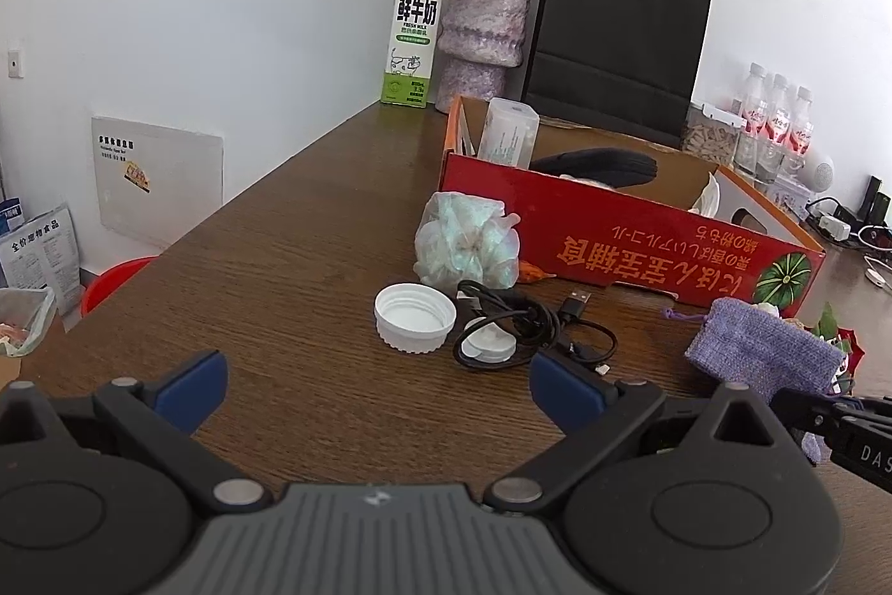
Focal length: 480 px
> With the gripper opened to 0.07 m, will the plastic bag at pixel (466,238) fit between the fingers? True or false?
True
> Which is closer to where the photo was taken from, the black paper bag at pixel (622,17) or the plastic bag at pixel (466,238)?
plastic bag
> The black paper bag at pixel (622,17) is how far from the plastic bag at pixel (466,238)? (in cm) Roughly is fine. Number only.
56
